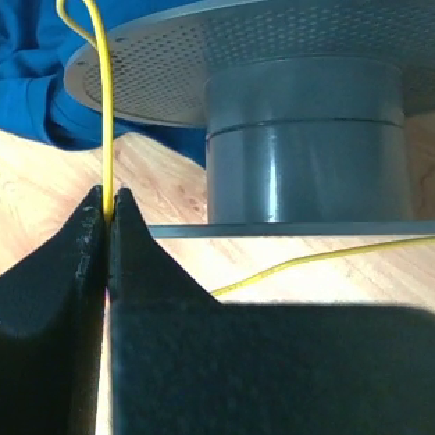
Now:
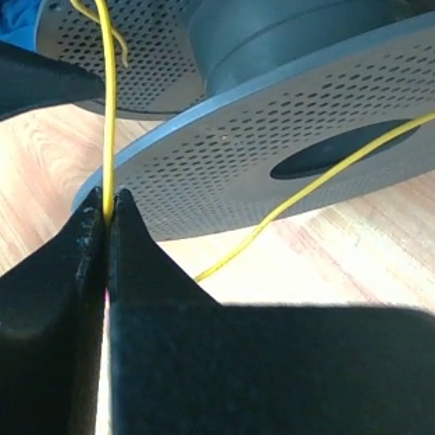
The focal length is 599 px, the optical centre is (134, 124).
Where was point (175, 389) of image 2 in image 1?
on the gripper
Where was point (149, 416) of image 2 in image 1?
on the gripper
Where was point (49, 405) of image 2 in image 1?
on the gripper
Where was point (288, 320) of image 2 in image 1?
on the gripper
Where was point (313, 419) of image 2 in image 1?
on the gripper
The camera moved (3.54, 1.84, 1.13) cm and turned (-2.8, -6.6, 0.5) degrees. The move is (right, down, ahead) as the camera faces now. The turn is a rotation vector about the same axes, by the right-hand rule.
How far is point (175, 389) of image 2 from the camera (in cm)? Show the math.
Same point in image 1: it moves with the camera, so can't triangulate
Depth ≈ 3.0 cm
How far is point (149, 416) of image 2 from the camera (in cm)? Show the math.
Same point in image 1: it moves with the camera, so can't triangulate
Depth ≈ 3.0 cm
